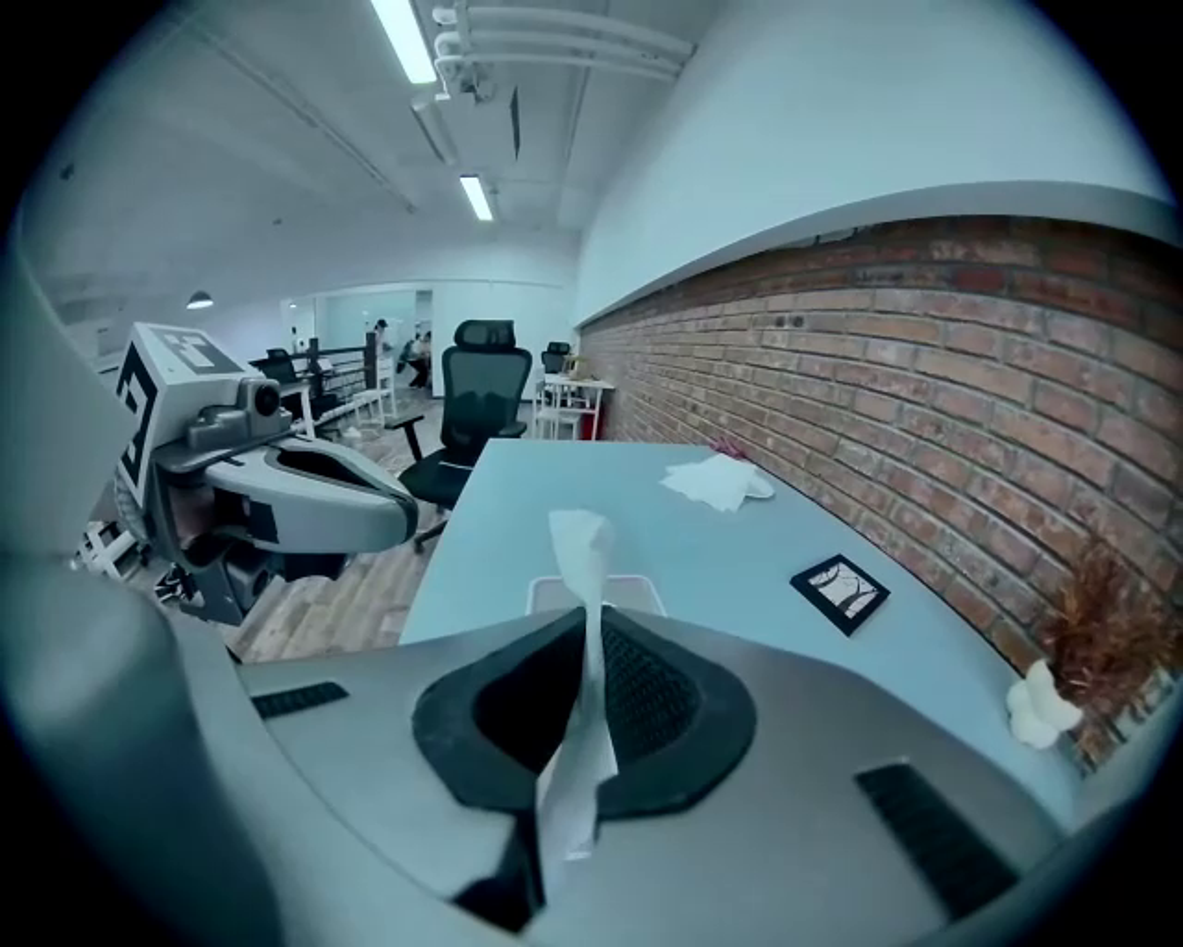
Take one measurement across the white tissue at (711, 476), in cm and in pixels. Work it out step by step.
Real size: about 21.1 cm
Edges: (679, 464), (760, 496)
Apparent size = sqrt((760 - 679)^2 + (496 - 464)^2) = 87 px
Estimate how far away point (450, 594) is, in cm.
28.1
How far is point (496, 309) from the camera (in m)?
4.186
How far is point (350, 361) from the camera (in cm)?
357.5
